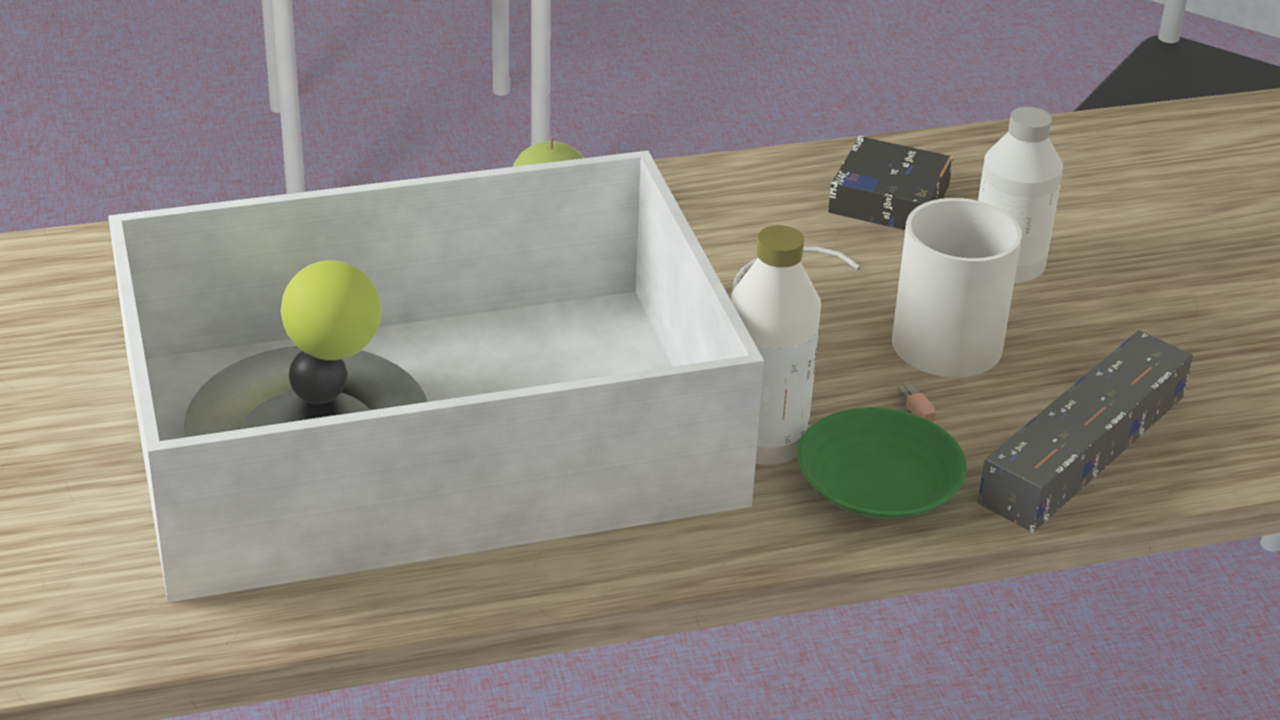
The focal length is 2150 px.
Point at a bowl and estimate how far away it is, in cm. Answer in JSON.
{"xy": [881, 462], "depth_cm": 145.2}
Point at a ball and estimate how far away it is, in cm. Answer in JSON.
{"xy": [331, 310], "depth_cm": 141.2}
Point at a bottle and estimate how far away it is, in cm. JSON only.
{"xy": [781, 339], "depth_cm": 139.0}
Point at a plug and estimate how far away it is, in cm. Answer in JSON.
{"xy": [916, 401], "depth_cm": 149.5}
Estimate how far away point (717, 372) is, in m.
1.340
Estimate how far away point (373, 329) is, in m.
1.436
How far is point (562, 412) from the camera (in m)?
1.324
